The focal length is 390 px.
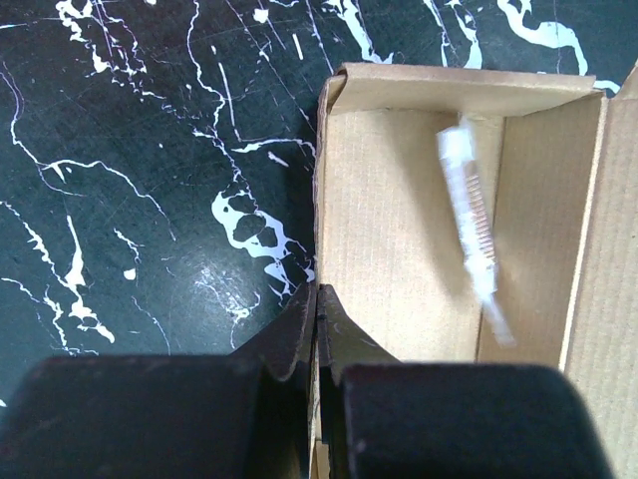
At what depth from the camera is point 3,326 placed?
0.616ft

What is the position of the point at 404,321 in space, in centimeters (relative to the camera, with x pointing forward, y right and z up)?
(19.9, 4.3, -4.0)

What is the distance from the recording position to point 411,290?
7.73 inches

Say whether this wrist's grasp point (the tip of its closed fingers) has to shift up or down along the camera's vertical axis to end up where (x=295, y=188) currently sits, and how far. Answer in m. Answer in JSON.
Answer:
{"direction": "up", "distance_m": 0.046}

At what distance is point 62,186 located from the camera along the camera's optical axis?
7.10 inches

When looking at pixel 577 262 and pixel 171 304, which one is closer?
pixel 577 262

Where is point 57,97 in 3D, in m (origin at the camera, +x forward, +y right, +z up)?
(0.175, -0.120, 0.066)

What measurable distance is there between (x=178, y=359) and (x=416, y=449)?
2.1 cm

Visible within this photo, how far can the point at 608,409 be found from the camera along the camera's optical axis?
148 millimetres

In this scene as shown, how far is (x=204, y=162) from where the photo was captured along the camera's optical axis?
0.183m

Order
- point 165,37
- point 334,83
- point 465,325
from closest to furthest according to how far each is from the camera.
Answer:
point 334,83 → point 165,37 → point 465,325

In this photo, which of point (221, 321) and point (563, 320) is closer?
point (563, 320)

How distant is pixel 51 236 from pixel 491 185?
21.4cm

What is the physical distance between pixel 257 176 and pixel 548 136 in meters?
0.127

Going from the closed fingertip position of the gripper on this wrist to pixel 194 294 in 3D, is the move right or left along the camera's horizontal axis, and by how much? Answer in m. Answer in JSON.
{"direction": "left", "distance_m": 0.060}

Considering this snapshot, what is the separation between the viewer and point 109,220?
0.184 metres

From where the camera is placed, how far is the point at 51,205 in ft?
0.595

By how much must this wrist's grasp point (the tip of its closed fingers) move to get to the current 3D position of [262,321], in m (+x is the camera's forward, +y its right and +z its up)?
(0.047, -0.027, -0.020)

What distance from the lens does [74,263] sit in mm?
186

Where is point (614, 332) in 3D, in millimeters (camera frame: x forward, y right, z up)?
(145, 111, -34)

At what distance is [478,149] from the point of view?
0.607 ft

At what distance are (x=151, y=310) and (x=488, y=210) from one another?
175 mm

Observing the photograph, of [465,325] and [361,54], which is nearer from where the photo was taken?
[361,54]

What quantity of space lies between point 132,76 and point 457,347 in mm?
207

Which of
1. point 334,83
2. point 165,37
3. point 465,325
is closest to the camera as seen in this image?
point 334,83

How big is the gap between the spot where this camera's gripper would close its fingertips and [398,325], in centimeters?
6.9
